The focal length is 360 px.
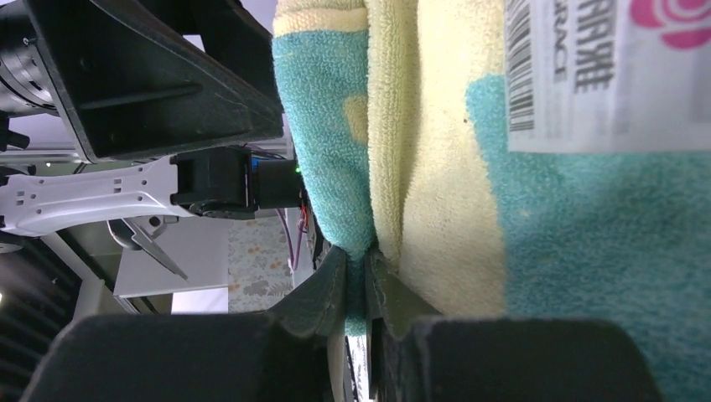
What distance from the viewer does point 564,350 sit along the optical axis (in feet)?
0.104

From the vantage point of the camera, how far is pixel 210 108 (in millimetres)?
148

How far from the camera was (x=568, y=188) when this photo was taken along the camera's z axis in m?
0.069

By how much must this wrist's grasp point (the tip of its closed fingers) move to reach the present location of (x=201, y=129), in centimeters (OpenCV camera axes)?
(-6.5, -4.9, 0.3)

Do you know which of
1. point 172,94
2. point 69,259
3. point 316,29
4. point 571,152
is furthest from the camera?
point 69,259

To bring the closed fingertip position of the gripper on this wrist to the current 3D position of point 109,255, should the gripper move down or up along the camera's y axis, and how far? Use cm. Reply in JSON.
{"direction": "down", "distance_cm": 51.3}

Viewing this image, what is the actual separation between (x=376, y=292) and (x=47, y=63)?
152 mm

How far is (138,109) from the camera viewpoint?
15.4 cm

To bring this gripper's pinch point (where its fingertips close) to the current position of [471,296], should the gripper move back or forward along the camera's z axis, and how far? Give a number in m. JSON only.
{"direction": "back", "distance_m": 0.053}

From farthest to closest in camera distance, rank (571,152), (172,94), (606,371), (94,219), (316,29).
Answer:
(94,219)
(172,94)
(316,29)
(571,152)
(606,371)

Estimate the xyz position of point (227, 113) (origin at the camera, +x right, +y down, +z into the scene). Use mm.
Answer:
(-53, -38, 148)

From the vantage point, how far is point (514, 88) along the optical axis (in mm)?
78

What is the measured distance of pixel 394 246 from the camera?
126 millimetres

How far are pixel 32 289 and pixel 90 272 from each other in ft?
1.860

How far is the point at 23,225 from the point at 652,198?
53.6 cm

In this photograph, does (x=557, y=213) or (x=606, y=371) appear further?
(x=557, y=213)

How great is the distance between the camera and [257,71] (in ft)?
0.683

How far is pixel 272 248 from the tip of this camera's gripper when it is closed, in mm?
2218

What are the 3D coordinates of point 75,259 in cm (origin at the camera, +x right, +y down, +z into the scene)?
(-286.5, 54.3, 364.1)

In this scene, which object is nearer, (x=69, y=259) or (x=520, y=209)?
(x=520, y=209)

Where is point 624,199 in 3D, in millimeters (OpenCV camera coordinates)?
(45, -1, 61)

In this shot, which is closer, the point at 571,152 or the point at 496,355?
the point at 496,355

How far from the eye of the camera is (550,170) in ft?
0.236

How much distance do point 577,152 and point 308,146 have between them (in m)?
0.089

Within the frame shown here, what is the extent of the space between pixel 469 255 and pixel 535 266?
0.066ft

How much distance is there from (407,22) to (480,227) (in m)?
0.070

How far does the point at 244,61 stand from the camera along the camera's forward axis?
208 millimetres
